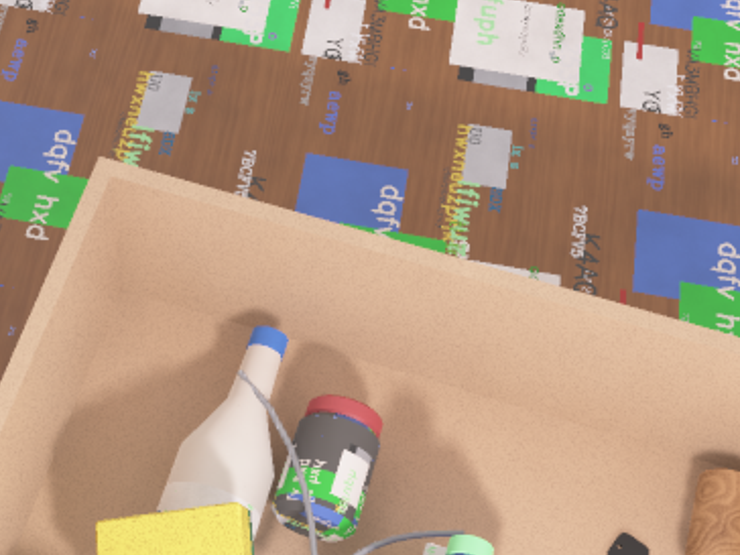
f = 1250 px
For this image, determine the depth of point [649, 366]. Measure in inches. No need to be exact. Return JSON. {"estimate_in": 37}
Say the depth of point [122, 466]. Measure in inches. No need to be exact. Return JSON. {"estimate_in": 38}
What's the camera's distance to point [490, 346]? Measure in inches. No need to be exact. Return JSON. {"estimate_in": 38}
